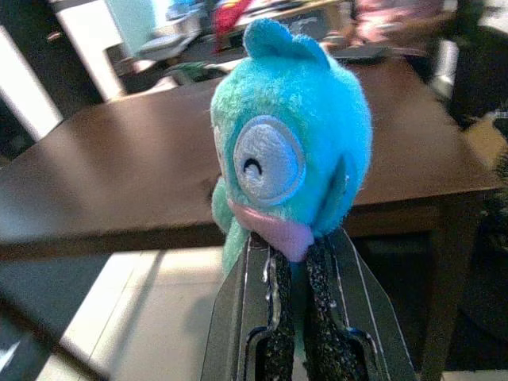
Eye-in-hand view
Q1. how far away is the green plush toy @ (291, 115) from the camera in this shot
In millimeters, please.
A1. 74 millimeters

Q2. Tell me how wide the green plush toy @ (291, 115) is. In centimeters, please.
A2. 4.0 centimeters

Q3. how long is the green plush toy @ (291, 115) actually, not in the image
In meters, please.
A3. 0.057 meters

